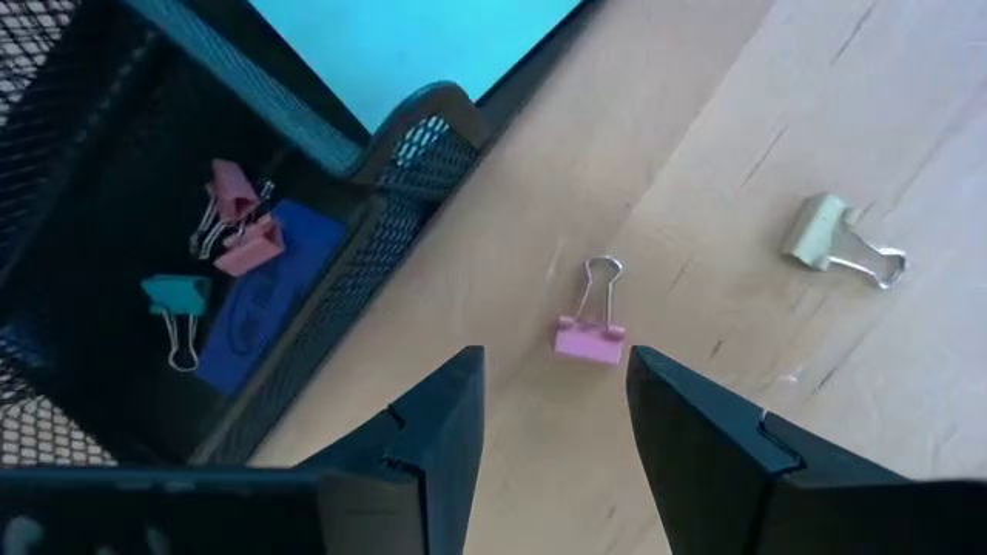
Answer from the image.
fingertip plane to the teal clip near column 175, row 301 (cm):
2.0
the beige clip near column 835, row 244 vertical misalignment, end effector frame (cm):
up 2.4
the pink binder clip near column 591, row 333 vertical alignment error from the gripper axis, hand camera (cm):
up 0.2
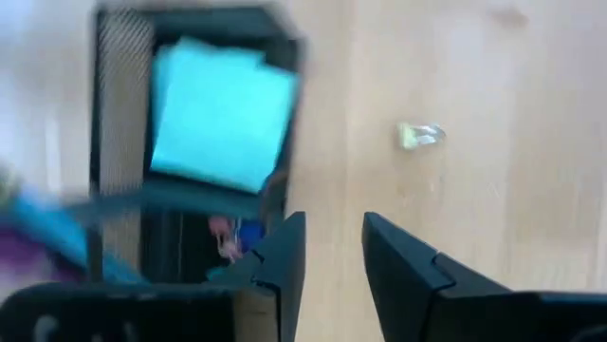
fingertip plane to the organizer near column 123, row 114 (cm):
11.3
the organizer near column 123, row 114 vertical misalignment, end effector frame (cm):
up 2.3
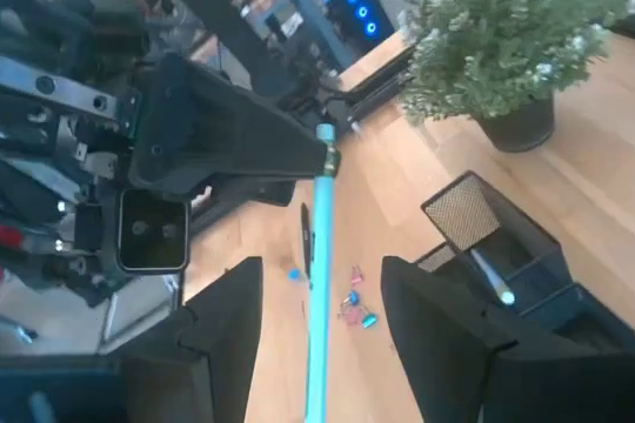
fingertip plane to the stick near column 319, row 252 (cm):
2.9
